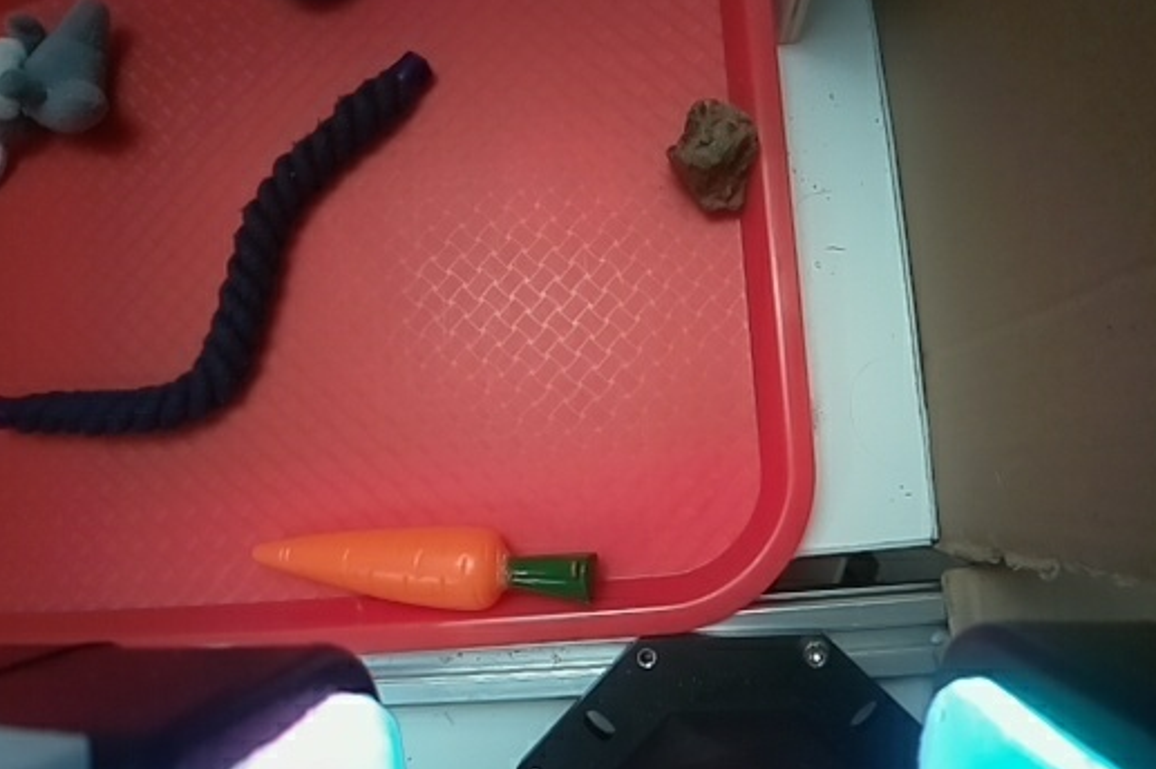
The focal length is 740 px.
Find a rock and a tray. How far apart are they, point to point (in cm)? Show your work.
Rock: pixel (716, 150), depth ≈ 25.4 cm
Tray: pixel (770, 220), depth ≈ 26.8 cm
Gap across the image ≈ 2.9 cm
Depth gap = 26.8 - 25.4 = 1.4 cm
Distance = √(gap across the image² + depth gap²) = √(2.9² + 1.4²) = 3.2 cm
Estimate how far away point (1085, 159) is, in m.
0.178
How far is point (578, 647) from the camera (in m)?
0.263
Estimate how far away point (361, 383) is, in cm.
28.0
